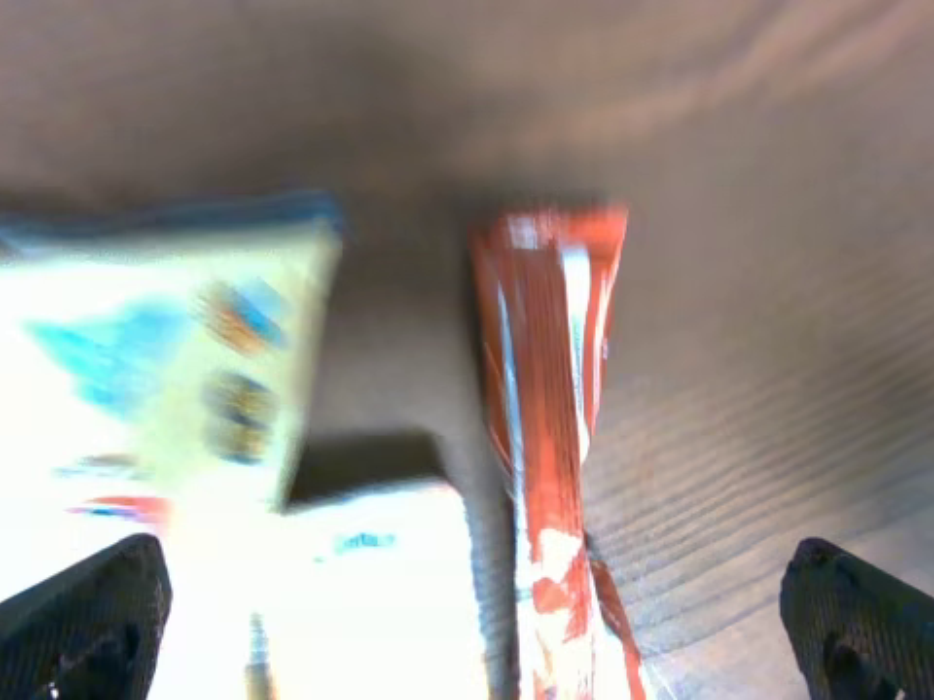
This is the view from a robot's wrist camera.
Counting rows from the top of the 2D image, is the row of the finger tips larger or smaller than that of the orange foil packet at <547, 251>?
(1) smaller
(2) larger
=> 2
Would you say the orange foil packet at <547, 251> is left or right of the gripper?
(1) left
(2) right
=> 2
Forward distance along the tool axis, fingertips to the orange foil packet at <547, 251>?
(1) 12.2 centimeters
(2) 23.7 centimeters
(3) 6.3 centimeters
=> 1
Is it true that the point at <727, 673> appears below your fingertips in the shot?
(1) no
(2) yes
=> 2
